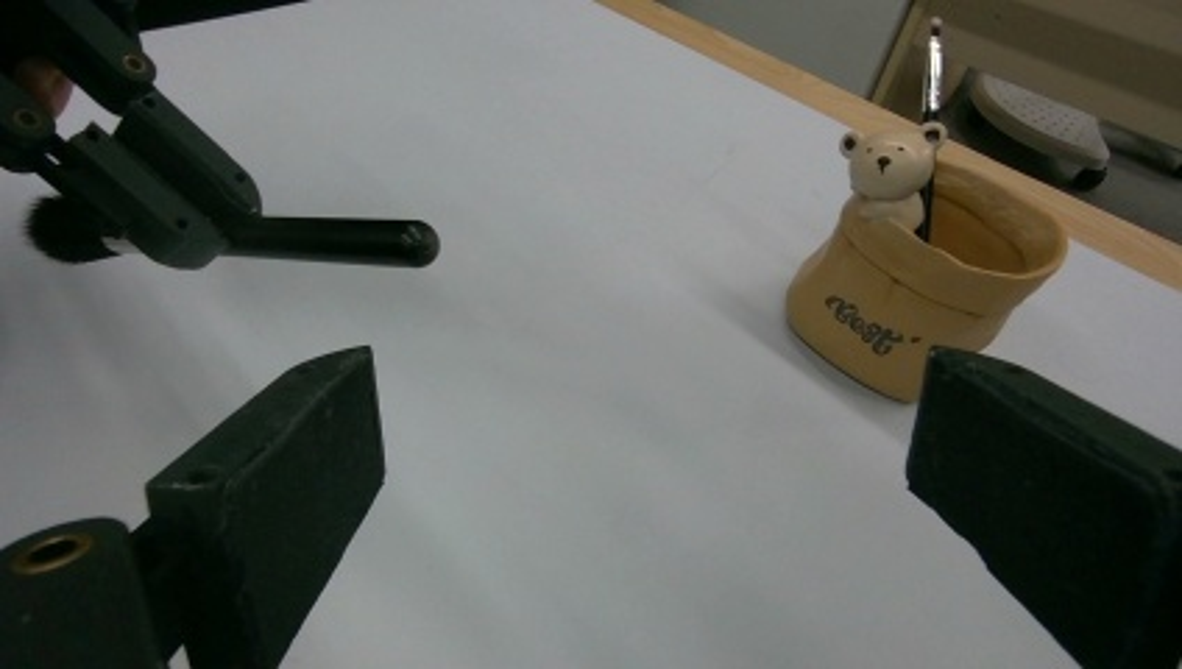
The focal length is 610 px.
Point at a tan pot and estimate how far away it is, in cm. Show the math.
Location: (893, 296)
Edges: (838, 363), (997, 184)
Size in pixels = sqrt((997 - 838)**2 + (363 - 184)**2) = 239 px
Real size ~ 9.7 cm
Distance from the camera = focal length * real size / size in pixels = 610 * 9.7 / 239 = 24.8 cm
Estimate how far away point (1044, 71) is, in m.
1.176
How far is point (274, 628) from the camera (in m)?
0.065
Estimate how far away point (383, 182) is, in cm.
34.0
